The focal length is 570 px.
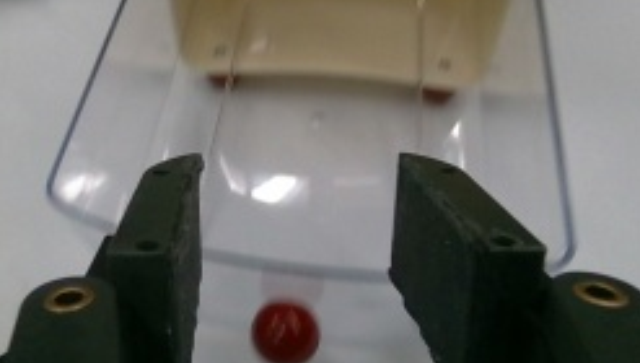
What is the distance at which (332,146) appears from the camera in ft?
0.750

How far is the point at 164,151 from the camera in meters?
0.220

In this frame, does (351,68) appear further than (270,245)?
Yes

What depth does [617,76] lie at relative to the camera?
0.270 m

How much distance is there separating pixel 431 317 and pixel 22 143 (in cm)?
19.2

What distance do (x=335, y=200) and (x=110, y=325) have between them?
0.502 ft

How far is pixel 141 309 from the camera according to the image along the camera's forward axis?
7.1 cm

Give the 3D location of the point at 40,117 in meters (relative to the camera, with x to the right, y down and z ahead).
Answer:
(-0.120, -0.027, 0.229)

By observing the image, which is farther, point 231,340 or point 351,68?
point 351,68

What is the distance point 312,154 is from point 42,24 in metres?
0.164

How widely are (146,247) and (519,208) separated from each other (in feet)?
0.558

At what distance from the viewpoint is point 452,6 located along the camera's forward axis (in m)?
0.261

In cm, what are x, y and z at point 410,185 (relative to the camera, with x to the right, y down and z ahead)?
(1.5, 0.1, 9.7)

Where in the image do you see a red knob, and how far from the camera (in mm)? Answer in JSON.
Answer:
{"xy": [286, 330], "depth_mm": 146}

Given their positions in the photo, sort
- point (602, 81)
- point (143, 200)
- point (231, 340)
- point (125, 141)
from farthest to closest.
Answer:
1. point (602, 81)
2. point (125, 141)
3. point (231, 340)
4. point (143, 200)

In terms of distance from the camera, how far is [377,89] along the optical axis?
0.829ft

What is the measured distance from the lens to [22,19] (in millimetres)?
275

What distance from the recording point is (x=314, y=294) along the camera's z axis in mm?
184
